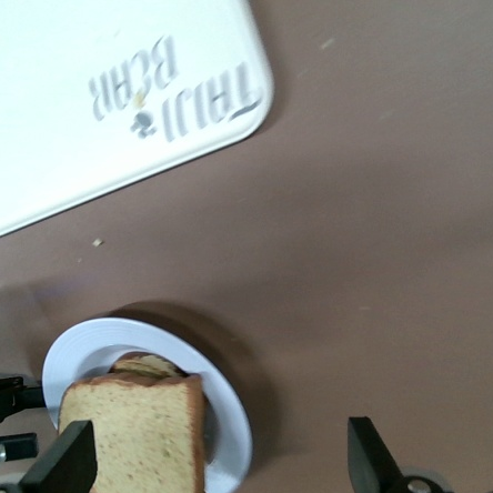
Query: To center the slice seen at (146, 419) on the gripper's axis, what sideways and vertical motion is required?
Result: To line the gripper up with the slice seen at (146, 419) in its own frame, it should move 7.8 cm to the left and 9.4 cm down.
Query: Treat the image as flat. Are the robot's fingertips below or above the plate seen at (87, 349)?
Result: The robot's fingertips appear below the plate seen at (87, 349) in the image.
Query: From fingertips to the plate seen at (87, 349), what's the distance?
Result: The gap is 27.3 cm.
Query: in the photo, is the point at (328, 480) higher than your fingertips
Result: No.
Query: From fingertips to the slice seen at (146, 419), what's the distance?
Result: The gap is 23.2 cm.
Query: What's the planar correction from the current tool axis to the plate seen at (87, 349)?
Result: Go 13.9 cm to the left and 4.2 cm down.
